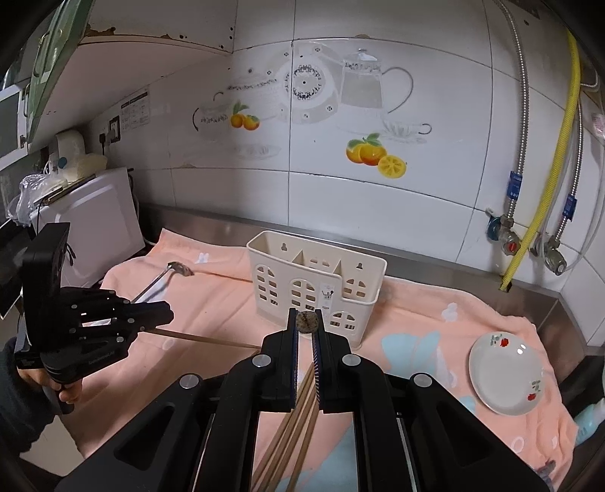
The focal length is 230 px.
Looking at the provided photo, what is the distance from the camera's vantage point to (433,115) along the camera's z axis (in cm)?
25.8

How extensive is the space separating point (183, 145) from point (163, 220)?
217 mm

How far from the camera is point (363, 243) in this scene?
40.4 cm

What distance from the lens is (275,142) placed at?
0.374 m

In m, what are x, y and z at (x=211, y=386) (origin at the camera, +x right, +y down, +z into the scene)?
(-0.031, 0.045, 0.067)

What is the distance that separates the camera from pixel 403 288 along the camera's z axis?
1.262 ft

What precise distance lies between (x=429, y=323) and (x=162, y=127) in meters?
0.736

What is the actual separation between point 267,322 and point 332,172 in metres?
0.277

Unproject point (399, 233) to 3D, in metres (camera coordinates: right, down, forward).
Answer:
(0.169, -0.042, 0.378)

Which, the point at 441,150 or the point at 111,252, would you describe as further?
the point at 111,252

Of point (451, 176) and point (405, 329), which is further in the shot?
point (405, 329)

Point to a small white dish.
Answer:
(506, 372)

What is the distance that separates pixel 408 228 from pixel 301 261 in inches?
7.48

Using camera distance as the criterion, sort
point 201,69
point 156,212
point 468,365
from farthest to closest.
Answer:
point 156,212, point 201,69, point 468,365

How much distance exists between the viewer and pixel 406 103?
265mm

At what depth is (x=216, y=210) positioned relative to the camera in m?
0.500

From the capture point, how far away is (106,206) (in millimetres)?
408

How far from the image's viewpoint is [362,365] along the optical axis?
0.248 feet
